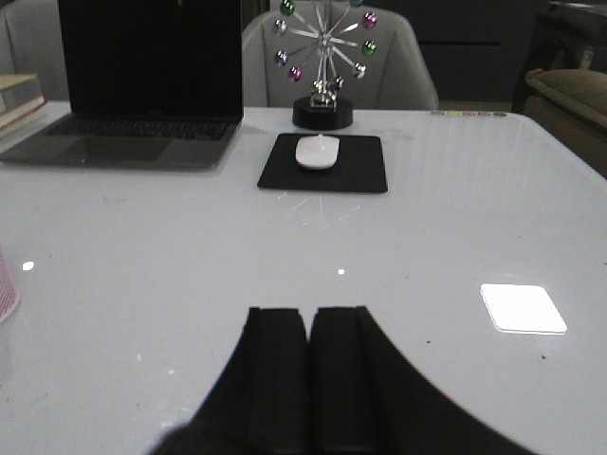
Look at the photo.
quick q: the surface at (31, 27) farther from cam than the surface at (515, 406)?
yes

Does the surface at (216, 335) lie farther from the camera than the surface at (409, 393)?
yes

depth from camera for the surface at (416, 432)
around 72 mm

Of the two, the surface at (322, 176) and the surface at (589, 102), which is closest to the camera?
the surface at (322, 176)

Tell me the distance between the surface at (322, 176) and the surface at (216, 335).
around 306 mm

